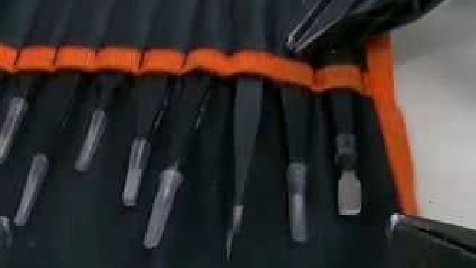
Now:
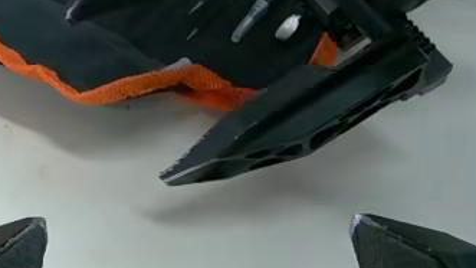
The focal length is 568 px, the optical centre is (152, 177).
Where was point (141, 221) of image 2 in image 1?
out of view
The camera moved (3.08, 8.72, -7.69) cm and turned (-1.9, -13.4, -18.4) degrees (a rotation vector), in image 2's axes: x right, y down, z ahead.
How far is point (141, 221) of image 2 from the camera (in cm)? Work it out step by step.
In image 1: out of view, so can't triangulate
Depth by eye ≈ 17.1 cm
